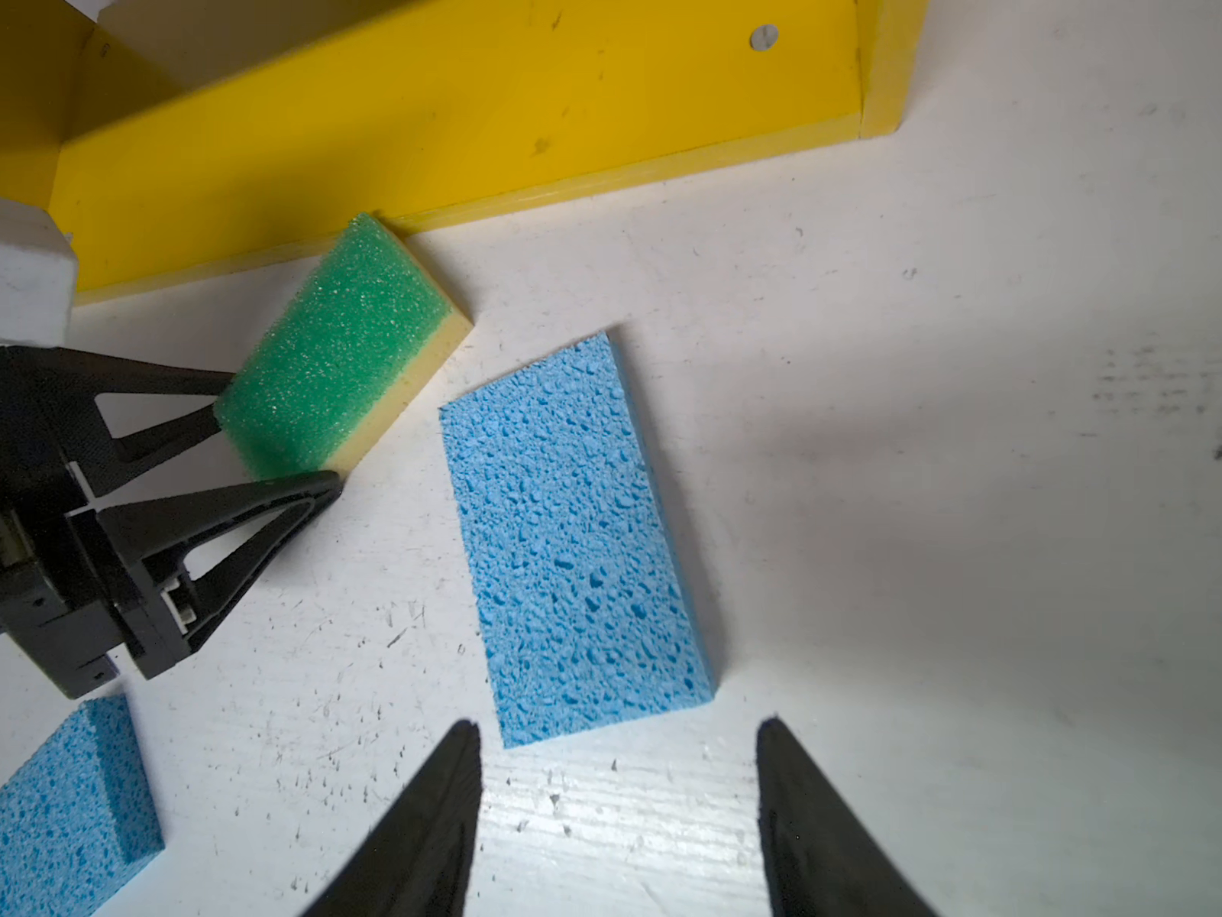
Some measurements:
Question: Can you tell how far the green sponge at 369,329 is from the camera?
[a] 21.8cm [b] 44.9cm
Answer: a

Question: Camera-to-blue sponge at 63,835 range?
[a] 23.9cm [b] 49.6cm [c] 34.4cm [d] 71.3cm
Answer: a

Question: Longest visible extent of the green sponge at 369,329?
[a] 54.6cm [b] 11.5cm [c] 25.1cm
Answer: b

